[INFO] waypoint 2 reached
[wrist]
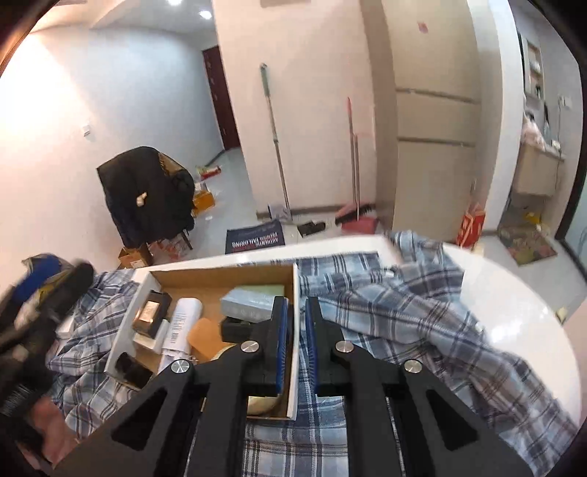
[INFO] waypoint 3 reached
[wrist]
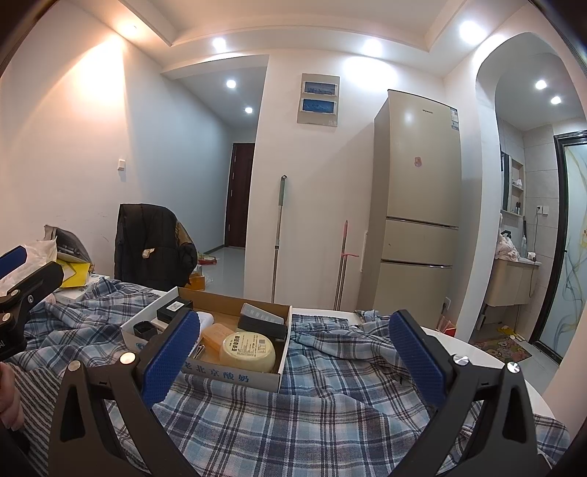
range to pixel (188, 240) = 1458 mm
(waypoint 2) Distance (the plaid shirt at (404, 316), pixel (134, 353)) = 351 mm
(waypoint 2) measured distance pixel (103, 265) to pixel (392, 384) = 2087 mm
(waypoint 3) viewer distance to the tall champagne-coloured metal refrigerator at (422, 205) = 1143 mm
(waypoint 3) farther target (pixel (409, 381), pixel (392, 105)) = pixel (392, 105)
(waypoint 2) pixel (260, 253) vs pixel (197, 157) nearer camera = pixel (260, 253)
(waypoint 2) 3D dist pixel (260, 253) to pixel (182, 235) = 1461 mm
